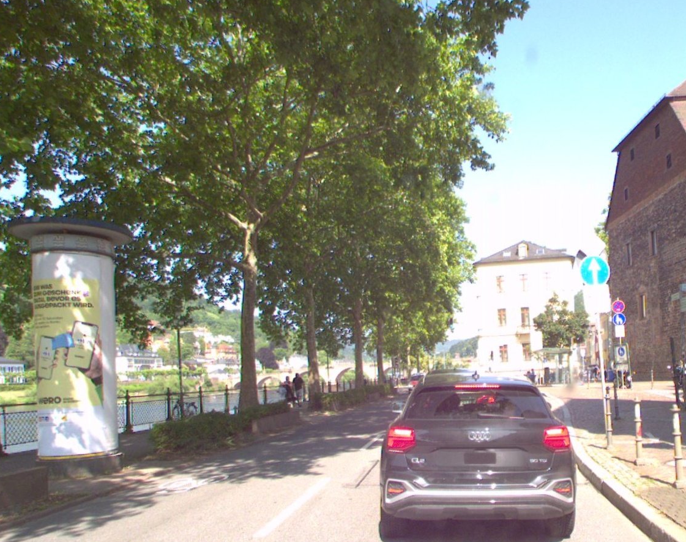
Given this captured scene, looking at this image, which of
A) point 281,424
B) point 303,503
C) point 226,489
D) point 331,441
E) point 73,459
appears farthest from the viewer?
point 281,424

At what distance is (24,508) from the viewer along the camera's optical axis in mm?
8246

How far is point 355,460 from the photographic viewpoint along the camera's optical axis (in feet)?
33.0

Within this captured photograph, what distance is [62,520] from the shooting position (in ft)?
24.9

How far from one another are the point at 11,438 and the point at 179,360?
24.1ft

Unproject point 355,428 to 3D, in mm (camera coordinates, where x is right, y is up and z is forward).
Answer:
(415, -4496, 16898)

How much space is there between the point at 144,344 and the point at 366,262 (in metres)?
20.5

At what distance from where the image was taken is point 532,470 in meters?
4.54

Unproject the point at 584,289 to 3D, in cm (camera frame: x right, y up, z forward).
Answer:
(450, -29, 1051)

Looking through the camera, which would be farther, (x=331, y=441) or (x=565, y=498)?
(x=331, y=441)

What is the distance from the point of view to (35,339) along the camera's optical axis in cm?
1111

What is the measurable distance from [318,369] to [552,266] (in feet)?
150

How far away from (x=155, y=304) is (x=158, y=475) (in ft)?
49.5

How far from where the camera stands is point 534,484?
4565mm

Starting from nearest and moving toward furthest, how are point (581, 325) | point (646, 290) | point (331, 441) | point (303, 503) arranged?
1. point (303, 503)
2. point (331, 441)
3. point (581, 325)
4. point (646, 290)

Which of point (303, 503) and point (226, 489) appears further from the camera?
point (226, 489)

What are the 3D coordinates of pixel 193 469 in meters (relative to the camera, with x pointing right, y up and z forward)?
(-2.68, -3.65, 11.21)

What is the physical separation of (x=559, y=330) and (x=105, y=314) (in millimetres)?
34781

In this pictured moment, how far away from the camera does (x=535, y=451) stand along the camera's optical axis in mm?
4643

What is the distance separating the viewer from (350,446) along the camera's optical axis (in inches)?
482

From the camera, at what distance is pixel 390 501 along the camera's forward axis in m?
4.77

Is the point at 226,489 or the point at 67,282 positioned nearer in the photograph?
the point at 226,489

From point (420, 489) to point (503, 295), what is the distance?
65.0 metres
